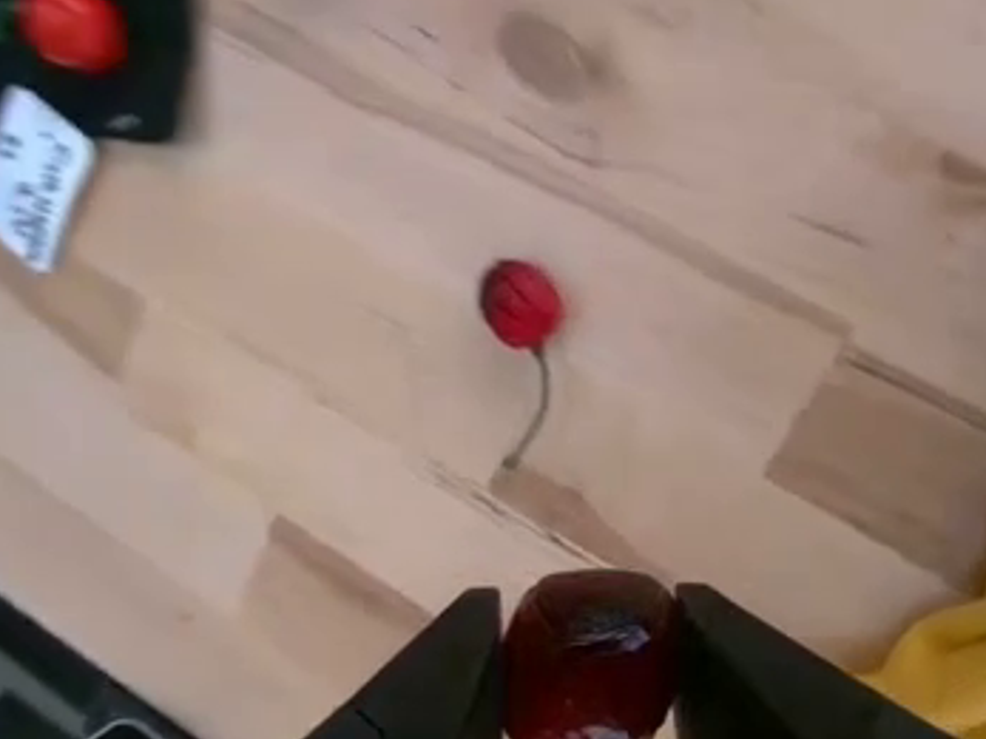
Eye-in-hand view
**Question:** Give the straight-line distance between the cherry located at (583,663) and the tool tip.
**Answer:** 0.5 inches

